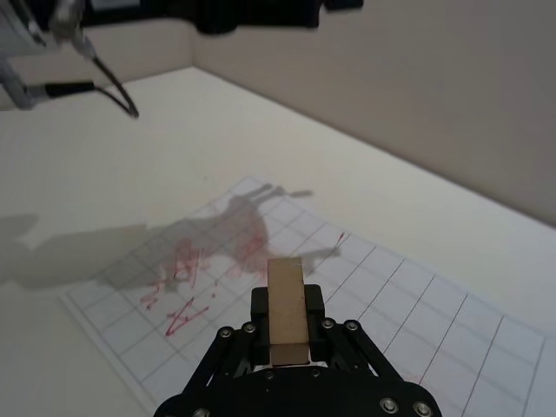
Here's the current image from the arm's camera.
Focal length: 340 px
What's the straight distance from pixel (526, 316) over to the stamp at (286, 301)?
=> 21.1cm
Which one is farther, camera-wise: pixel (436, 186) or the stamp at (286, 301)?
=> Pixel (436, 186)
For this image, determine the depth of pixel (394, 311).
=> 26.2cm
